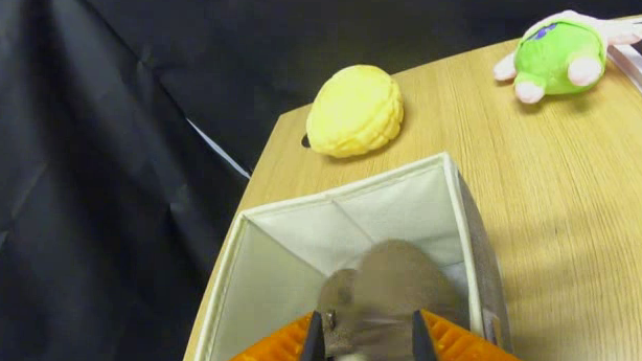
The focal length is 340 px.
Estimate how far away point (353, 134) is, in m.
0.491
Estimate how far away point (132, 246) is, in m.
0.681
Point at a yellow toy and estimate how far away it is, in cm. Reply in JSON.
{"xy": [354, 111], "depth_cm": 48.6}
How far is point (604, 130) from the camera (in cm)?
35.1
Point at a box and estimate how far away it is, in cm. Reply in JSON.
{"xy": [354, 245], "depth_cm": 29.8}
